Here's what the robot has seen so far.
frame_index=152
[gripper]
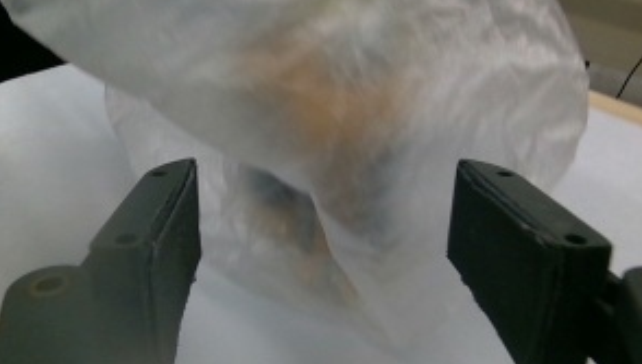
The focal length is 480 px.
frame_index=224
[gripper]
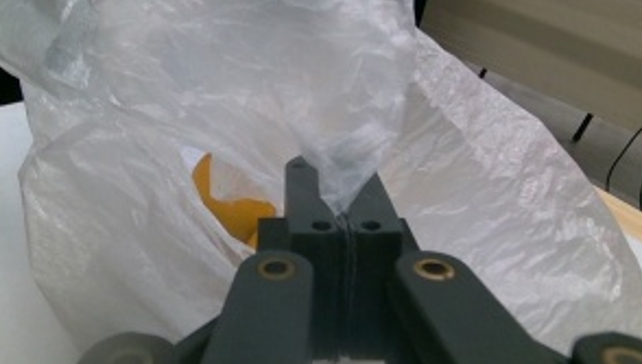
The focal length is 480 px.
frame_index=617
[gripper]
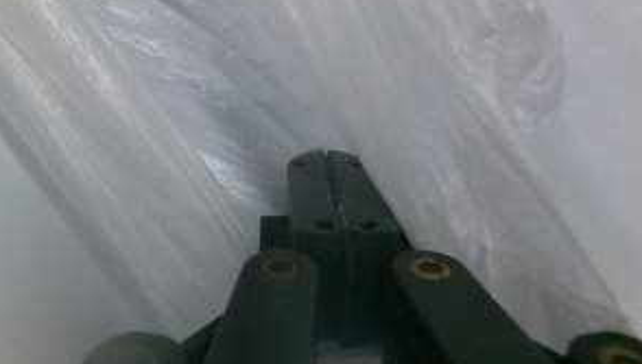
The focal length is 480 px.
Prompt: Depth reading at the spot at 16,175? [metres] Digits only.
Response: 0.110

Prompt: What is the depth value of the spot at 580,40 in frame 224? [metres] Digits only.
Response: 1.426

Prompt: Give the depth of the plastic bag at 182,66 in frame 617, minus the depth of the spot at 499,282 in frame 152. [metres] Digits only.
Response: 0.038

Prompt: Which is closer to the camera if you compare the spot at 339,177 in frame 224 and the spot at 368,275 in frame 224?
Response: spot at 368,275 in frame 224

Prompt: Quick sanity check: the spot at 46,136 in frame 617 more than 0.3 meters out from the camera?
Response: no

